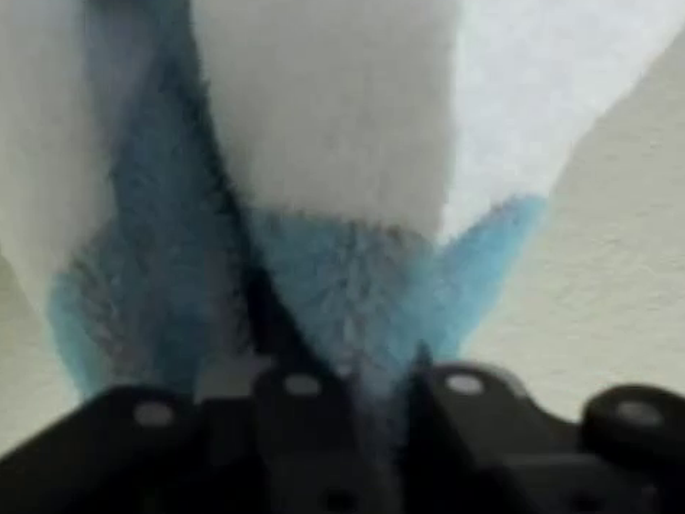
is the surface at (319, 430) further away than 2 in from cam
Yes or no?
yes
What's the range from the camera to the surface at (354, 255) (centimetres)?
Approximately 14.3 cm.
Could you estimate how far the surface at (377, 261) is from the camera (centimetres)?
Somewhere near 14.4 cm.
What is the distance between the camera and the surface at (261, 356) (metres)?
0.147 m, roughly.
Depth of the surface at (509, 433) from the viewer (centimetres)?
I'd estimate 12.6 cm.
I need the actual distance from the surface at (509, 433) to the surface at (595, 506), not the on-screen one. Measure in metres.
Roughly 0.022 m.
